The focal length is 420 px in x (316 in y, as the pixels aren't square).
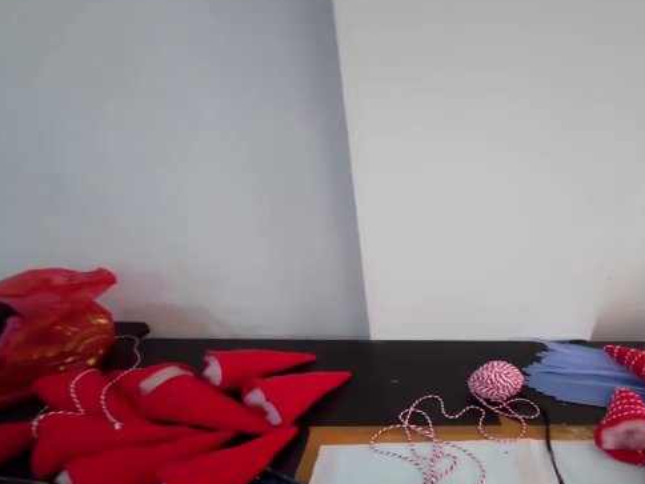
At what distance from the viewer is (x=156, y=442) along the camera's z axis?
0.494 metres

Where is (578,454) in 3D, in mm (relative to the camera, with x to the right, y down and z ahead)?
(298, 337, 388)

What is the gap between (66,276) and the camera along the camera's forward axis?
842mm

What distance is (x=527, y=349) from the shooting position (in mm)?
640

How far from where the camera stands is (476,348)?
2.233ft

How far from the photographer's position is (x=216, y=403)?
0.571 m

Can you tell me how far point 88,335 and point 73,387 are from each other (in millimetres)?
169

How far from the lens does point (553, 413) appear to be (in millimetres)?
477

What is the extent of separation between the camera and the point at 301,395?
1.809ft

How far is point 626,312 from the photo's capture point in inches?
27.16

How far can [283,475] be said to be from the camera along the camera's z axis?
452 mm

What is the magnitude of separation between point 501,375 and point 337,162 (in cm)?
46.4

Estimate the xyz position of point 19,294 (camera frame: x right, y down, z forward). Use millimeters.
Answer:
(-411, 116, 759)

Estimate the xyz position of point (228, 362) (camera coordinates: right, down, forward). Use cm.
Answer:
(-13.1, 22.8, 62.9)
